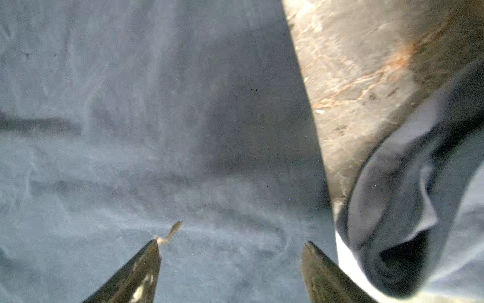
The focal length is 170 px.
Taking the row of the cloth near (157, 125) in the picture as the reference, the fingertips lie below it.
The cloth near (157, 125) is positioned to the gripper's left.
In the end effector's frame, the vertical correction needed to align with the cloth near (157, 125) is 1.7 inches up.
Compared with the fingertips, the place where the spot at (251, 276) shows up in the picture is lower.
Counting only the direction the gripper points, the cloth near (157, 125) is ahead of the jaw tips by 2.6 inches.
